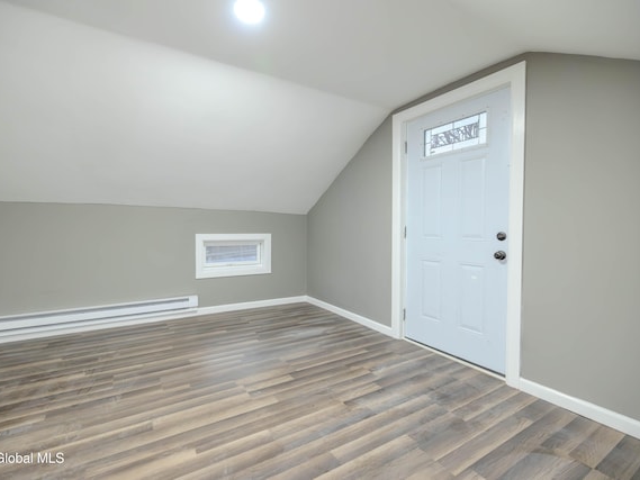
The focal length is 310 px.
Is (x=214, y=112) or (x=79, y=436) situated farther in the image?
(x=214, y=112)

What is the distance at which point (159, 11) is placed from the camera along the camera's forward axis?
1765 millimetres

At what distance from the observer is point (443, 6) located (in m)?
1.73

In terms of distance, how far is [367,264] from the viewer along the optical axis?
3.49m

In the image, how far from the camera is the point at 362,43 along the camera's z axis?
2054mm

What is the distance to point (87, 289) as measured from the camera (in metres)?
3.18

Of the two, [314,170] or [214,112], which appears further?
[314,170]

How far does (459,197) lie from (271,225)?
251 cm

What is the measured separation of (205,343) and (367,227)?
2.04 meters

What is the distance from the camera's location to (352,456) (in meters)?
1.51

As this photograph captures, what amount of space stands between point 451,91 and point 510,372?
219 centimetres

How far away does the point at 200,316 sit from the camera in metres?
3.74

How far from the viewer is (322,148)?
3.41 metres

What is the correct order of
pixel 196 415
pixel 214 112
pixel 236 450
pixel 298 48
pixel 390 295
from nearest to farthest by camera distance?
pixel 236 450 < pixel 196 415 < pixel 298 48 < pixel 214 112 < pixel 390 295

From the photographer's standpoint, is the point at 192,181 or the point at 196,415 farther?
the point at 192,181

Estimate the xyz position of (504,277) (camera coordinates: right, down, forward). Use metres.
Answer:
(1.33, 0.27, 2.29)

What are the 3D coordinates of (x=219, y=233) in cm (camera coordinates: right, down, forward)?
(-129, -9, 393)

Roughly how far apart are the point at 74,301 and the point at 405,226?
3470 millimetres

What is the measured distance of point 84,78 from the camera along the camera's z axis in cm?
213

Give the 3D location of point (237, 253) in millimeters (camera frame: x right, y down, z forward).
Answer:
(-1122, 182, 4173)

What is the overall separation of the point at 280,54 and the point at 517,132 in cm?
173

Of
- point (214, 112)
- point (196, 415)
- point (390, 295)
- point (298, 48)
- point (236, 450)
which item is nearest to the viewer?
point (236, 450)

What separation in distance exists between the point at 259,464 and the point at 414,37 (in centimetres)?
256
